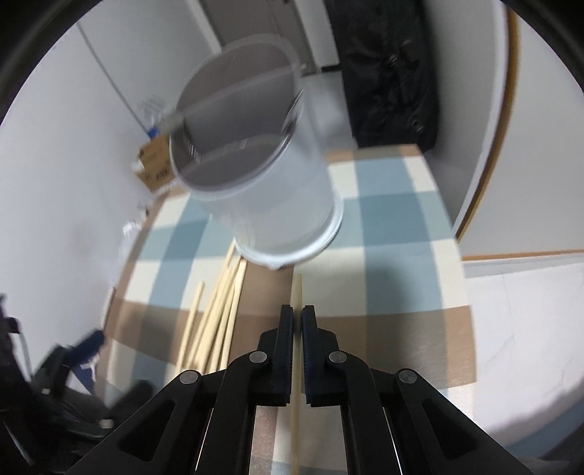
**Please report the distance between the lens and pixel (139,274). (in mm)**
266 mm.

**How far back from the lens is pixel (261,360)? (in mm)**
71 mm.

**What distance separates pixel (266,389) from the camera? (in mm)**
61 mm.

